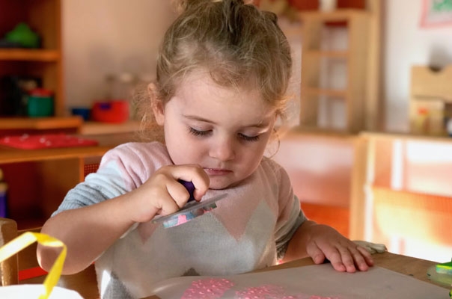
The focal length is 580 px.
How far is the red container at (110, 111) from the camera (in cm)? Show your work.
Endpoints: (90, 111), (129, 111)
Real span ≈ 20.7 cm
Span in the image = 129 − 90 = 39 px
Depth = focal length × real span / span in the image = 580 × 20.7 / 39 = 307.8 cm
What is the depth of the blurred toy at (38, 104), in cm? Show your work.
Endpoints: (40, 87), (40, 117)
Real span ≈ 14.7 cm
Span in the image = 117 − 87 = 30 px
Depth = focal length × real span / span in the image = 580 × 14.7 / 30 = 284.2 cm
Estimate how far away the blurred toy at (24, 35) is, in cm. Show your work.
Endpoints: (6, 32), (40, 45)
Real span ≈ 18.2 cm
Span in the image = √((40 − 6)² + (45 − 32)²) = 36 px
Depth = focal length × real span / span in the image = 580 × 18.2 / 36 = 293.2 cm
